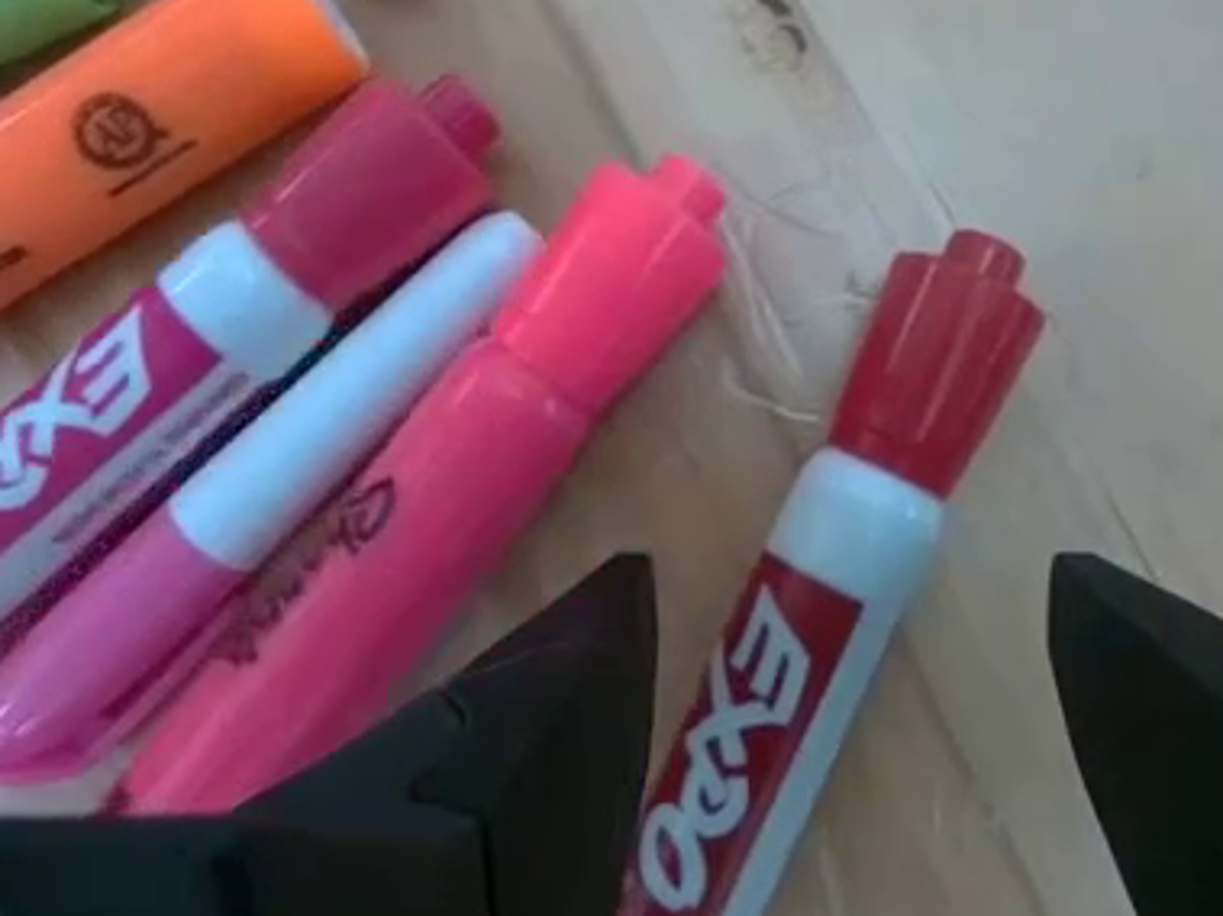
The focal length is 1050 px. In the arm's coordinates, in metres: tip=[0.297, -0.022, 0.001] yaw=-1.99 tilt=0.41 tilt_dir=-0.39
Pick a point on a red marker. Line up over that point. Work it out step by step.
Red marker: at (827, 614)
Spot straight below the gripper: (852, 583)
Offset right in the image ≈ -0.002 m
Offset up in the image ≈ -0.002 m
Image right, in the arm's axes = (cos(yaw), sin(yaw)) = (cos(-1.99), sin(-1.99)) = (-0.407, -0.913)
Image up, in the arm's axes = (-sin(yaw), cos(yaw)) = (0.913, -0.407)
Move = offset right × image right + offset up × image up = -0.002 × (-0.407, -0.913) + (-0.002) × (0.913, -0.407) = (-0.001, 0.003) m
New position = tip + move = (0.297, -0.022) + (-0.001, 0.003) = (0.296, -0.019) m
Length of the move = √((-0.001)² + 0.003²) = 0.003 m
Already lined up (within 0.02 m)? 0.003 < 0.02, so yes
